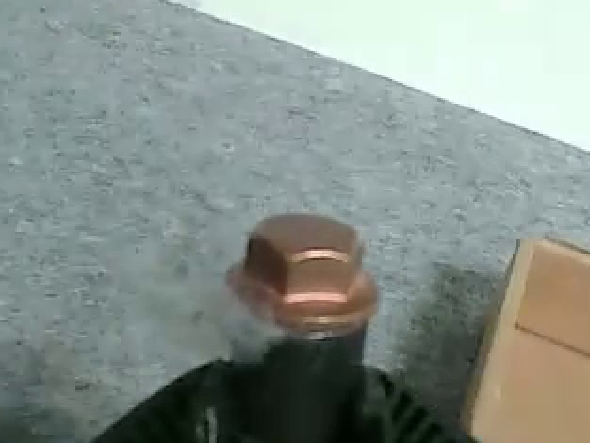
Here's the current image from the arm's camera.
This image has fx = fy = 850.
> Please give distance of the spot at x=176, y=261 from the copper bolt at x=304, y=270. Use m. Leave out the unit.
0.196
> Please give distance of the black sleeve at x=296, y=432 from the spot at x=146, y=25. Use m. Leave out the unit.
0.356
> Please give distance of the spot at x=502, y=61 from the spot at x=66, y=191. Use m. Leave out the unit.
0.235
> Please give distance of the spot at x=545, y=136 from the spot at x=274, y=347. Use m. Leave out the unit.
0.366
> Can you tell how much farther the camera is from the spot at x=502, y=61 than from the black sleeve at x=296, y=432, in m? Leave out the unit.
0.318
